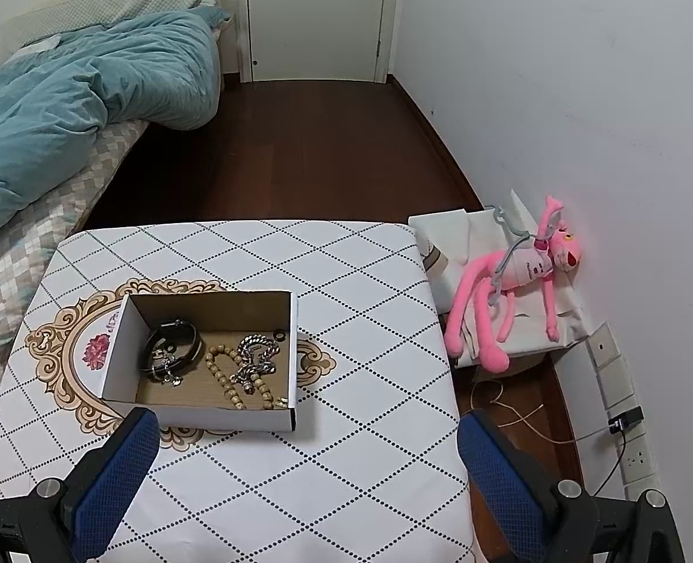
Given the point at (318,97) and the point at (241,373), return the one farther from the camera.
The point at (318,97)

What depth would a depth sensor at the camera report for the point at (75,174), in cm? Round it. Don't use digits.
Fifty-four centimetres

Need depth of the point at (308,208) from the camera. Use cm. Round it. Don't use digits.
One hundred twenty-two centimetres

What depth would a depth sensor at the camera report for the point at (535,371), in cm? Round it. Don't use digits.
Eighty-seven centimetres

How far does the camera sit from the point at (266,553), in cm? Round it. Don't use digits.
Twenty-four centimetres

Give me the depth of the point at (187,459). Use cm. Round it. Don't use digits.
Twenty-nine centimetres

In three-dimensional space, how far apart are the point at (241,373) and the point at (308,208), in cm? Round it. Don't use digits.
Ninety-four centimetres

